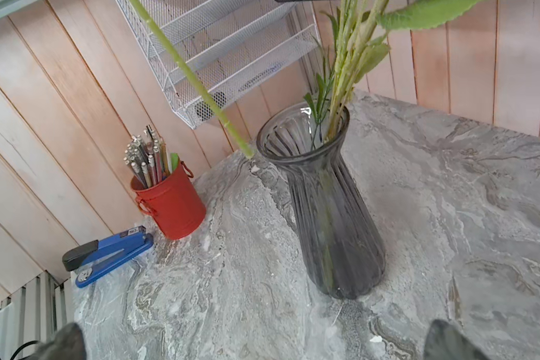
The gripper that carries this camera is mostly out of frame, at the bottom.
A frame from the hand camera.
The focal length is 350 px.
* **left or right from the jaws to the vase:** right
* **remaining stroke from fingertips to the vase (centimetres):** 23.4
